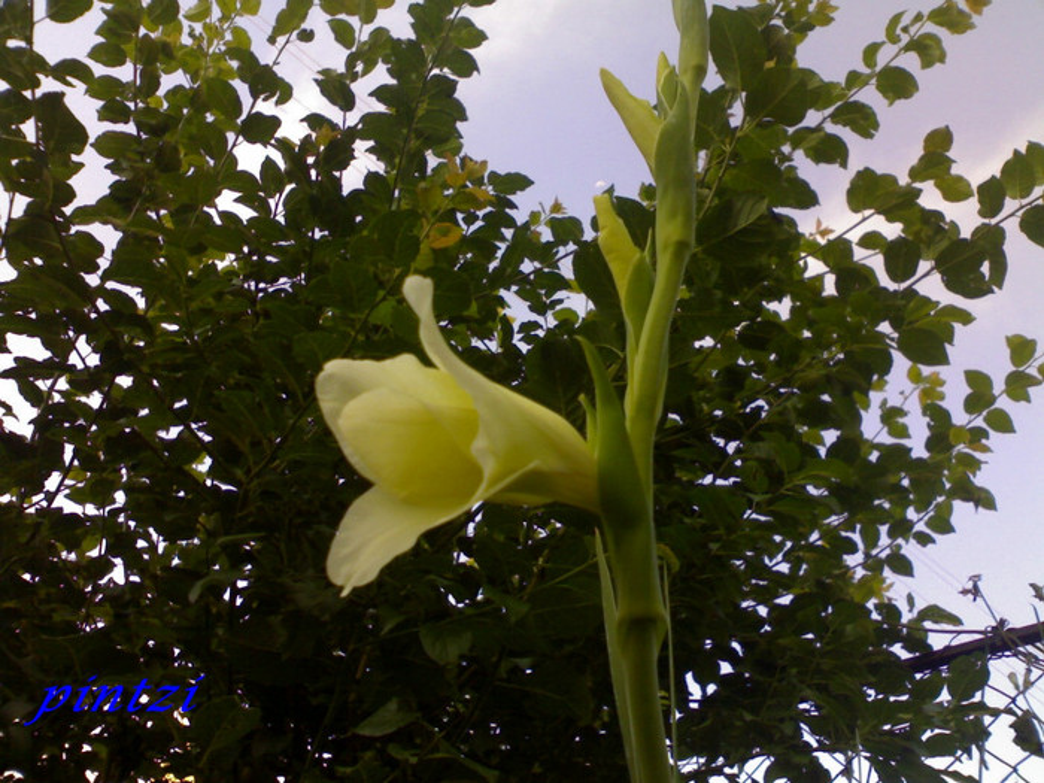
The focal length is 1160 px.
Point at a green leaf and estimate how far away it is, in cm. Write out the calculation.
Pixel: (736, 46)
Endpoints: (725, 8), (747, 88)
Size in pixels = √((747 − 725)² + (88 − 8)²) = 83 px
Actual size ≈ 4.7 cm
Distance = focal length × actual size ÷ size in pixels = 1160 × 4.7 ÷ 83 = 65.7 cm
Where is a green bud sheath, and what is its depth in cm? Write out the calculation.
Pixel: (625, 269)
Endpoints: (606, 194), (628, 372)
Size in pixels = √((628 − 606)² + (372 − 194)²) = 179 px
Actual size ≈ 6.9 cm
Distance = focal length × actual size ÷ size in pixels = 1160 × 6.9 ÷ 179 = 44.7 cm
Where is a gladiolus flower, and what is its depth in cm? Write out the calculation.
Pixel: (439, 446)
Endpoints: (346, 452), (582, 437)
Size in pixels = √((582 − 346)² + (452 − 437)²) = 236 px
Actual size ≈ 7.9 cm
Distance = focal length × actual size ÷ size in pixels = 1160 × 7.9 ÷ 236 = 38.8 cm
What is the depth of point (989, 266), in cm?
75.5
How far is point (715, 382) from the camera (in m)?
0.754
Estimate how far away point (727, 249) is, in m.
0.632
